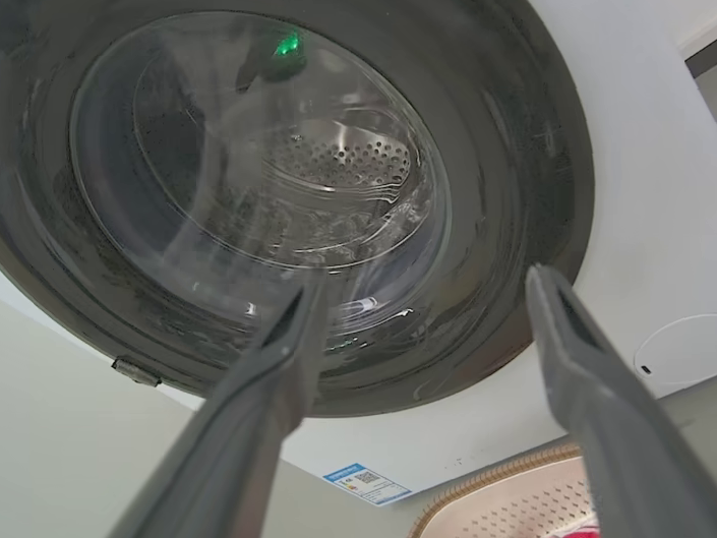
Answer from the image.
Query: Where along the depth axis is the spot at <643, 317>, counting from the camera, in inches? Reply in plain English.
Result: The spot at <643, 317> sits about 18.0 inches away.
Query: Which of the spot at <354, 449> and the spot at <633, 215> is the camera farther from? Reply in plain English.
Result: The more distant is the spot at <354, 449>.
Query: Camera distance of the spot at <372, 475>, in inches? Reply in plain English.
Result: The spot at <372, 475> sits about 27.9 inches away.
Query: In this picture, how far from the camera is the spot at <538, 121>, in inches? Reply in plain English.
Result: I'd estimate 12.0 inches.
